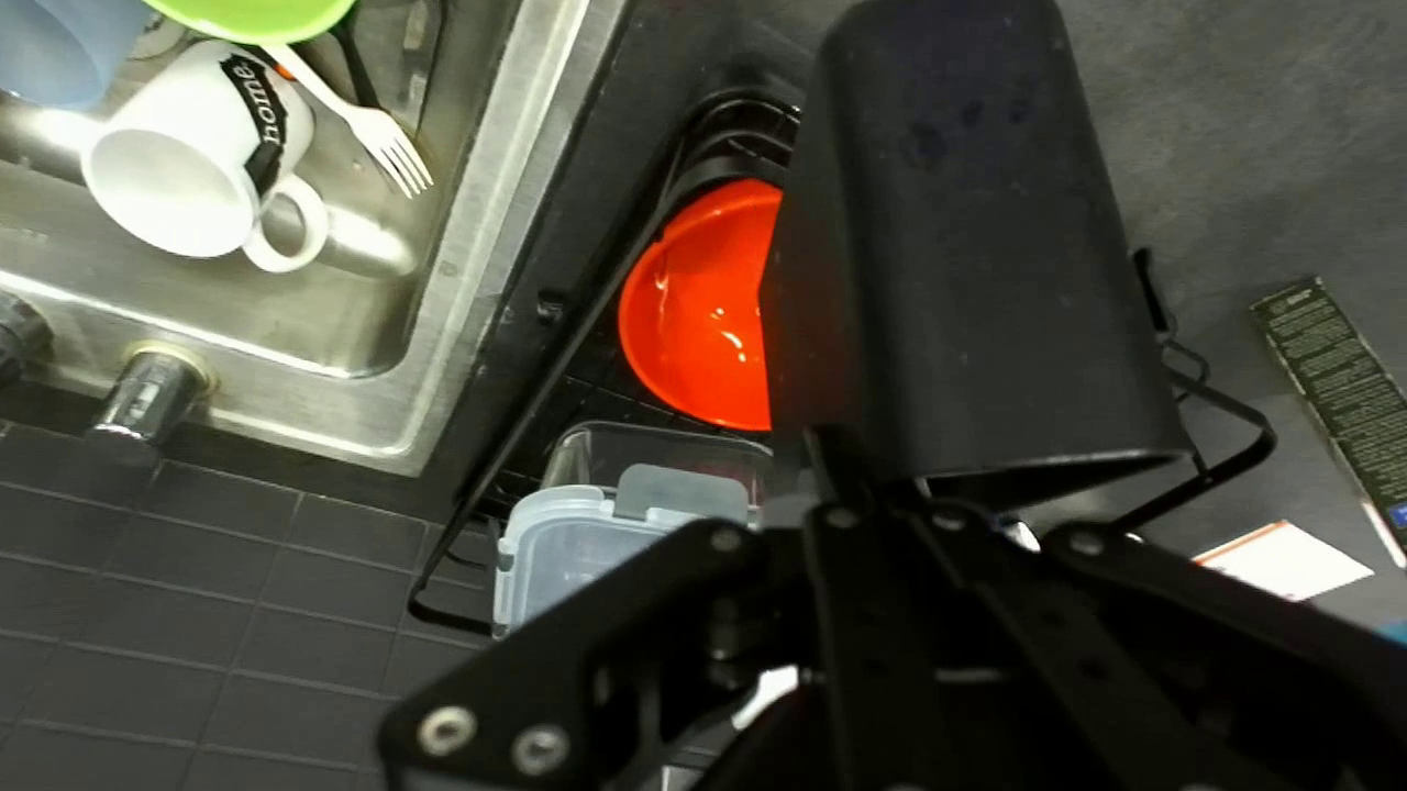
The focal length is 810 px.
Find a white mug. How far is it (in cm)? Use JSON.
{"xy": [198, 149], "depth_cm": 43.0}
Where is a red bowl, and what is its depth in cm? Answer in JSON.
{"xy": [690, 320], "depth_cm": 38.5}
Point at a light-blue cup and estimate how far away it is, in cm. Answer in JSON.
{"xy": [66, 36], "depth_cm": 44.4}
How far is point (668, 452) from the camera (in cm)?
40.2
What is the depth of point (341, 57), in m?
0.496
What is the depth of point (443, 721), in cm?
8.4
